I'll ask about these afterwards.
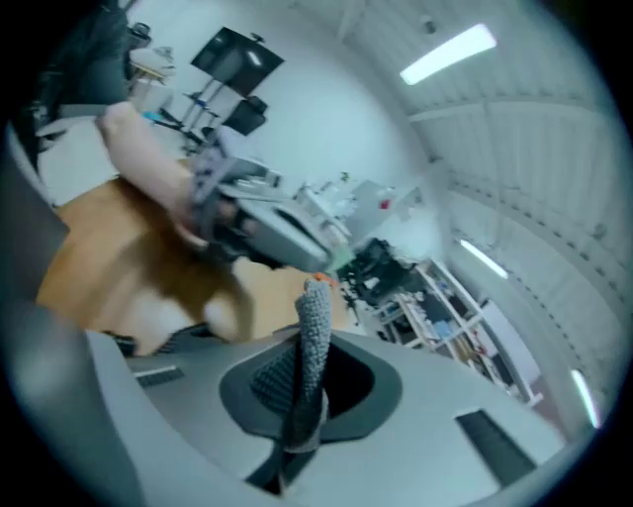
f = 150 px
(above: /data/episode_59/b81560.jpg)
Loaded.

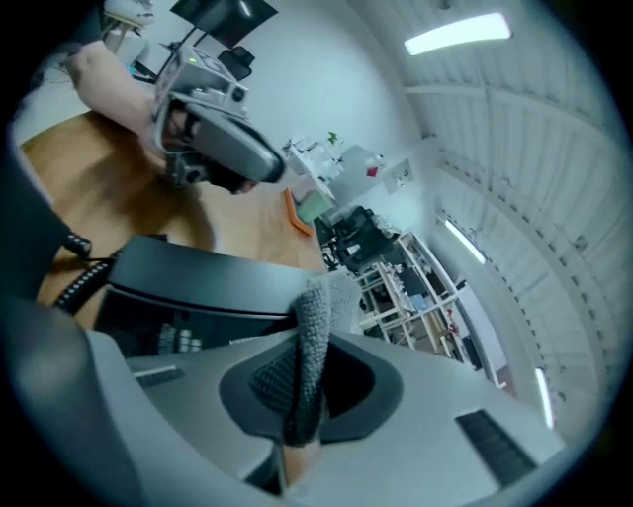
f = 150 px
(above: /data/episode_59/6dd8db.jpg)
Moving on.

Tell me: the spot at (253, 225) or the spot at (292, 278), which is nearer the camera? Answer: The spot at (292, 278)
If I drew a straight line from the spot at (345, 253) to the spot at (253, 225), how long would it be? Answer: 1709 millimeters
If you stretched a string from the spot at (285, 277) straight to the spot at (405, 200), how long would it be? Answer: 3070 millimeters
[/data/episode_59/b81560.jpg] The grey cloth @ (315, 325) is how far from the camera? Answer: 82 millimeters
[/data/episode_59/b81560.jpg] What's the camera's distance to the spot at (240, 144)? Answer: 114 millimeters
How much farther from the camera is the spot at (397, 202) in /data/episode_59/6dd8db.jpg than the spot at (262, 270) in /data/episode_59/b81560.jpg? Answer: 2261 millimeters
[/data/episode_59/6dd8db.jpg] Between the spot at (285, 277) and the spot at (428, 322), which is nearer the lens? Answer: The spot at (285, 277)
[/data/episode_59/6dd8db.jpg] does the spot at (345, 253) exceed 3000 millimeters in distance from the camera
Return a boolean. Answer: False
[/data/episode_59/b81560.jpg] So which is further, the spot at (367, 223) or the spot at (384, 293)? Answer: The spot at (367, 223)
